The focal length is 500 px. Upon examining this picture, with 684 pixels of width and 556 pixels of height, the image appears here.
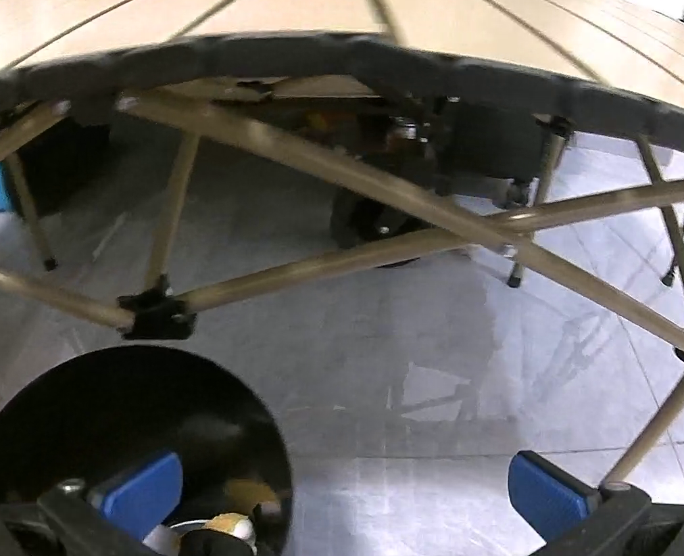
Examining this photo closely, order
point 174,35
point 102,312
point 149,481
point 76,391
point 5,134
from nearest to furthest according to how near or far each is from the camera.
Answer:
point 149,481 < point 174,35 < point 5,134 < point 102,312 < point 76,391

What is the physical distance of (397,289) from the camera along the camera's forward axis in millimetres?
818

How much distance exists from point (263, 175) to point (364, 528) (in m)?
0.791

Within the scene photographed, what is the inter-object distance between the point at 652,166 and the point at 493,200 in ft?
2.151

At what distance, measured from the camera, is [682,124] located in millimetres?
121

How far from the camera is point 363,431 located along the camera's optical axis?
615 mm

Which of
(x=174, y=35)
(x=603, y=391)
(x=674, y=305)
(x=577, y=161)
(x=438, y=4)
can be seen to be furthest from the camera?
(x=577, y=161)

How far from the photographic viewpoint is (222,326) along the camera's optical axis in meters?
0.742

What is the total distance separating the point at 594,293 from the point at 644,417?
513 mm

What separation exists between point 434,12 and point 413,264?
27.68 inches

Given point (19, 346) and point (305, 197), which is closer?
point (19, 346)

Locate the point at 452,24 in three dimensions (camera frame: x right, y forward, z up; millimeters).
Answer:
(38, 158, 90)

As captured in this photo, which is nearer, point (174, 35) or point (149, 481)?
point (149, 481)

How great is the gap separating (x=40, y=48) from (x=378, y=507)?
54.4cm

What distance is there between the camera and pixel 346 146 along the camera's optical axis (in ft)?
3.933

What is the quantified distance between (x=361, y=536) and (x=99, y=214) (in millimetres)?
825

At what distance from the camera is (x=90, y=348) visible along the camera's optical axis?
0.695 m

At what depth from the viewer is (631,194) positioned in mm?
246

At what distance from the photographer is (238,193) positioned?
40.44 inches

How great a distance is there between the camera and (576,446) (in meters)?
0.599

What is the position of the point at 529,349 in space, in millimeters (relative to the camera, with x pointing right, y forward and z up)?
(289, 731, -105)

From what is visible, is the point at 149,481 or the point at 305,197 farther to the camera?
the point at 305,197

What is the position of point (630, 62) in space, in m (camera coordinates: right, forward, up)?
(0.111, 0.160, 0.088)
